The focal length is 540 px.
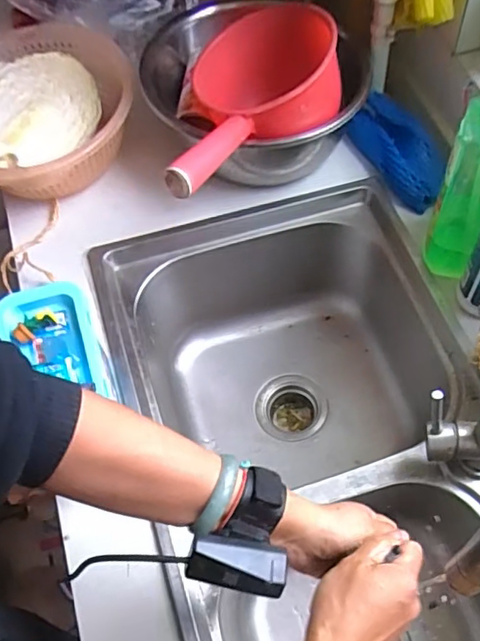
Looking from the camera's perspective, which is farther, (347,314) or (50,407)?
(347,314)

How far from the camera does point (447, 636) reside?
1.874 feet

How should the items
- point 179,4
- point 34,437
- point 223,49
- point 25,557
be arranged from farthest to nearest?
point 25,557 → point 179,4 → point 223,49 → point 34,437

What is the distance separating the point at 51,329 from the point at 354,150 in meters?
0.47

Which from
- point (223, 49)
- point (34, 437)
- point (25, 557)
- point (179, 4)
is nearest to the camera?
point (34, 437)

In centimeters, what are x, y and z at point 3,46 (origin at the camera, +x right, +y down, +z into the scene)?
(-31.3, -35.8, 86.9)

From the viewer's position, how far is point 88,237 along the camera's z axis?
30.73 inches

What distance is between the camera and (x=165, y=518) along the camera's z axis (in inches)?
14.77

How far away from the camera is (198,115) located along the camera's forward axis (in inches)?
29.98

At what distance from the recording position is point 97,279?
713 mm

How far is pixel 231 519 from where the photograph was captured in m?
0.38

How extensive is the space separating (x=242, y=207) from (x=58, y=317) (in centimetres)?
30.2

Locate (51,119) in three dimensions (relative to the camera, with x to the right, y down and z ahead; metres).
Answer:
(-0.235, -0.245, 0.795)

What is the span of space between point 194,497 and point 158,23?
704mm

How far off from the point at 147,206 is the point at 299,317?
27.4 centimetres

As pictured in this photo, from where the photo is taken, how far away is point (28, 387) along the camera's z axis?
329 millimetres

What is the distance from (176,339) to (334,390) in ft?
0.83

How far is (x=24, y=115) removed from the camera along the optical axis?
0.77 metres

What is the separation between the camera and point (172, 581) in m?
0.50

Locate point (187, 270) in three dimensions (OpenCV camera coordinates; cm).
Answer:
(-6.6, -5.9, 77.1)

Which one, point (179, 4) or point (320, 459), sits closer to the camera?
point (320, 459)

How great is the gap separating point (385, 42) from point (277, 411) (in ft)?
1.72

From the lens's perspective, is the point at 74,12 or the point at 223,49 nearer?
the point at 223,49
